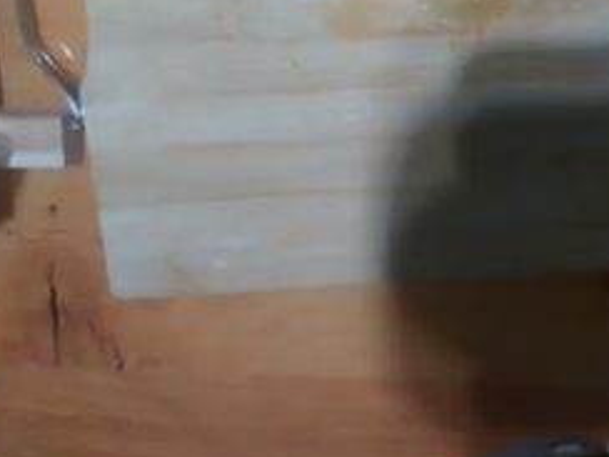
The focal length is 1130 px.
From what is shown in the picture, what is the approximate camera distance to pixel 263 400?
45.9 cm

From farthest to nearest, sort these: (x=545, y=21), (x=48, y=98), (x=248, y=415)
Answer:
(x=248, y=415) → (x=48, y=98) → (x=545, y=21)

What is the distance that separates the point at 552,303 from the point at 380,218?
76mm

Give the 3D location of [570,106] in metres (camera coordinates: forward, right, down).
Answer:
(0.388, 0.093, -0.043)

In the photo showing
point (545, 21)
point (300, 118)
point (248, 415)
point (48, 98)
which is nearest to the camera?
point (545, 21)

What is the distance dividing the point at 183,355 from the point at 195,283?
0.130 ft

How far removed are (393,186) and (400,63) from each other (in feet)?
0.148

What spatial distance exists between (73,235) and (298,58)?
116 mm

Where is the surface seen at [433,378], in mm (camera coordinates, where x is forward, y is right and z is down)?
(444, 50, 59)

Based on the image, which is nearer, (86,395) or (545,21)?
(545,21)

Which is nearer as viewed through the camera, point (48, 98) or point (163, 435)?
point (48, 98)

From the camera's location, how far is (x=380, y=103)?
39.9 centimetres

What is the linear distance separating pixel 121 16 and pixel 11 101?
60mm

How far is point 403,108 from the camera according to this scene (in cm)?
39.8

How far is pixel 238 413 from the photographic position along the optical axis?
463 millimetres

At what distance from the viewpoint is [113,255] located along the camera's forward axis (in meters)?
0.434

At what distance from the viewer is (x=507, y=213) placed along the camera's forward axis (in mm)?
404

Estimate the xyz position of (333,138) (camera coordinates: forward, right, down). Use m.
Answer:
(0.406, 0.010, -0.032)

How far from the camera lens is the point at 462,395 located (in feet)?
1.457

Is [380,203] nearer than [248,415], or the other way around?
[380,203]

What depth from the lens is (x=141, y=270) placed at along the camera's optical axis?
0.434 meters

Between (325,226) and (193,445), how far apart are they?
11.3 centimetres

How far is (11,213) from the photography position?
0.452 m
